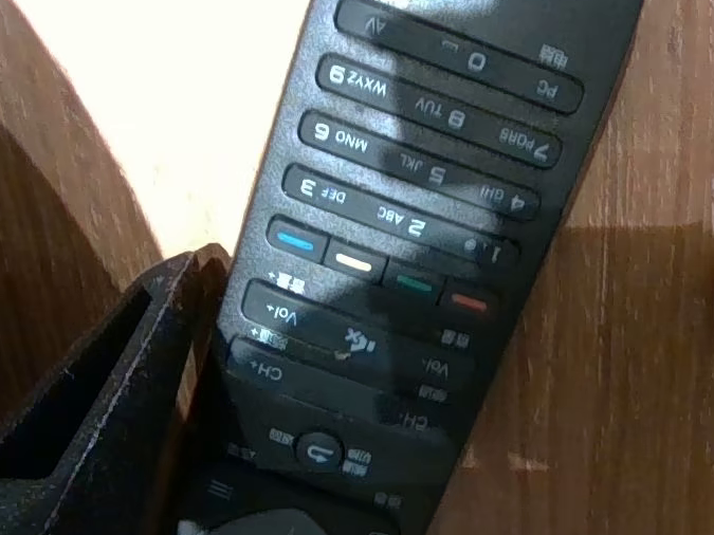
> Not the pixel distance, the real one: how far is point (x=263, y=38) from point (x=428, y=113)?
4 cm
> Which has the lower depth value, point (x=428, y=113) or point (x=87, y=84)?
Point (x=428, y=113)
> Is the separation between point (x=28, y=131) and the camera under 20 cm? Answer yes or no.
Yes
